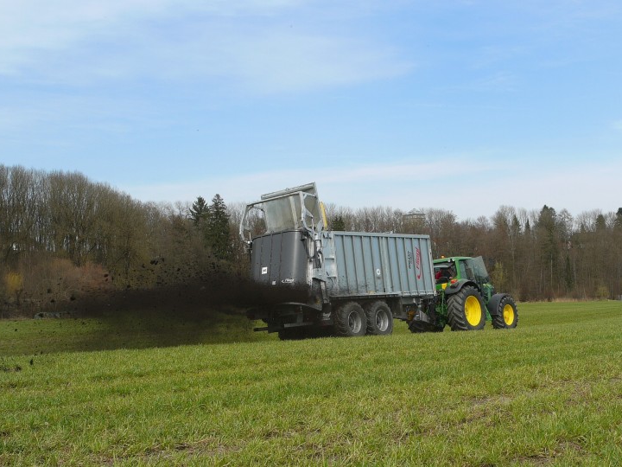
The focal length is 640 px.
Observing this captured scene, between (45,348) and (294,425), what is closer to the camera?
(294,425)

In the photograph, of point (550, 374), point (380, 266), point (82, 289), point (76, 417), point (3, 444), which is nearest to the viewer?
point (3, 444)

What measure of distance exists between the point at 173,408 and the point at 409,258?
548 inches

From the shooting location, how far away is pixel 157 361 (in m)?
10.3

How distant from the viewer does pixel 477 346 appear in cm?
1235

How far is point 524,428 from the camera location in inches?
211

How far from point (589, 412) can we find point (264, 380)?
3.99m

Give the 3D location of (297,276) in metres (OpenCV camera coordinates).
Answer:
(-0.34, 1.10, 16.57)

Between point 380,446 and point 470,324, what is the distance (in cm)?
1562

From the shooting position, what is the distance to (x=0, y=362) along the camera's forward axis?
1053cm

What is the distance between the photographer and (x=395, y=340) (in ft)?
46.1

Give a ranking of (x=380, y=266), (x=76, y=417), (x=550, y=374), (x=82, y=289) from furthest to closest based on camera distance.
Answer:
(x=380, y=266) → (x=82, y=289) → (x=550, y=374) → (x=76, y=417)

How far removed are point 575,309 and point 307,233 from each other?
37312 millimetres

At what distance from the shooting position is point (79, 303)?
45.8ft

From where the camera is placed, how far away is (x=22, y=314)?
35263 millimetres

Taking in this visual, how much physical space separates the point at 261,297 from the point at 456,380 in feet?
28.3

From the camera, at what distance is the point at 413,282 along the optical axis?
769 inches

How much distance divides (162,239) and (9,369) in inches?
1398

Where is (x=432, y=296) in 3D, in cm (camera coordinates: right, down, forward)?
(380, 196, 2008)

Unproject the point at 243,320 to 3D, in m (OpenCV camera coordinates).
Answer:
(-1.68, 2.15, 15.94)

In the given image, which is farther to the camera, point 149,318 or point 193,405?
point 149,318

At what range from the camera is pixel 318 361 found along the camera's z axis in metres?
10.1

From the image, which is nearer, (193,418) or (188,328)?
(193,418)
